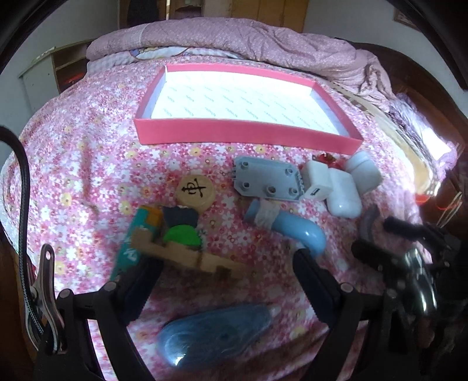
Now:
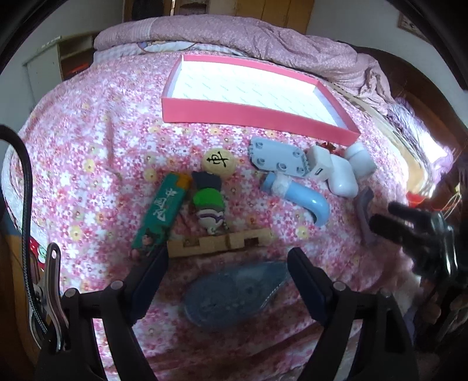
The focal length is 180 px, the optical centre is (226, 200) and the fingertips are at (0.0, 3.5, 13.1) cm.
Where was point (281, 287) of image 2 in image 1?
[264, 330]
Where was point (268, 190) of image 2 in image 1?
[252, 223]
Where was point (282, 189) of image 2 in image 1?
[267, 221]
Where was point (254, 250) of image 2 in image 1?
[232, 294]
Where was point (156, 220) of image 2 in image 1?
[127, 261]
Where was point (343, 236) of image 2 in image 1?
[342, 267]
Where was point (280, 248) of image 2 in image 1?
[264, 290]
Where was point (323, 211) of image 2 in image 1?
[318, 242]
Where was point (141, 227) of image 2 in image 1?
[115, 266]
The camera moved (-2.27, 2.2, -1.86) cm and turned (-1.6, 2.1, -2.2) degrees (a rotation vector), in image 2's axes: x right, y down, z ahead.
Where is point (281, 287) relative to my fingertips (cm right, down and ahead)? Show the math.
Same point in image 1: (264, 330)
Lens distortion: too large to triangulate
Depth by eye ≈ 12.2 cm
Right of the camera ≈ 4.3 cm
Down from the camera ≈ 6.7 cm
Offset = (right, down, depth) - fingertips = (4.3, 6.7, 12.2) - (0.0, 3.5, 13.1) = (4.3, 3.2, -0.9) cm
Would the fingertips close on that exact spot? no
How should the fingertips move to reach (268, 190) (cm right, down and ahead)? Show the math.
Same point in image 1: (252, 223)
Lens distortion: small
Corrected for the turn = (252, 223) rotated by (1.6, -2.1, 2.2) degrees = (244, 219)
Shift in y = 219 - 190 = 29 px
Pixels from centre = 219 - 200 = 19 px
Depth = (focal length × move down - pixels from centre × move ahead) / shift = (180 × 2.2 - 19 × (-1.86)) / 29 = (396 - (-35.34)) / 29 = 431.34 / 29 = 14.9 cm
Right of the camera = (x - centre x) × depth / focal length = (268 - 226) × 14.9 / 180 = 3.5 cm
Down from the camera = (y - centre y) × depth / focal length = (190 - 200) × 14.9 / 180 = -0.8 cm
Offset = (right, down, depth) - fingertips = (3.5, -0.8, 14.9) - (0.0, 3.5, 13.1) = (3.5, -4.3, 1.8) cm
Would the fingertips close on that exact spot? no
